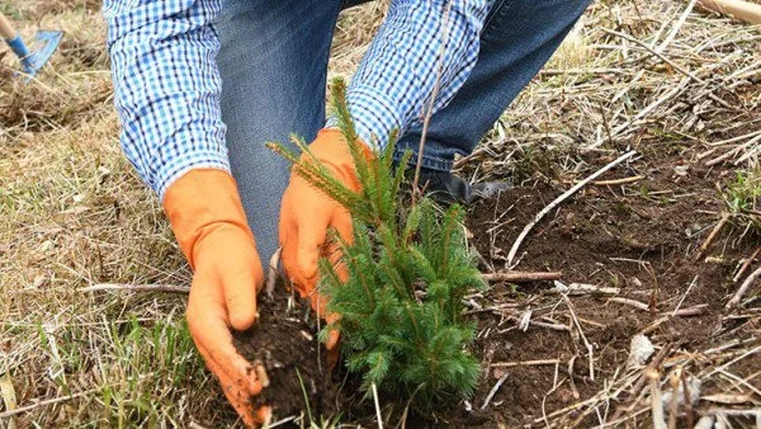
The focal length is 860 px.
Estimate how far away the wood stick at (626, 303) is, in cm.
214.8
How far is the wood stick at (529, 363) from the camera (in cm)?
203.1
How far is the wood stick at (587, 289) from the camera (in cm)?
226.4
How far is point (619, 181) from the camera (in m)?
2.836
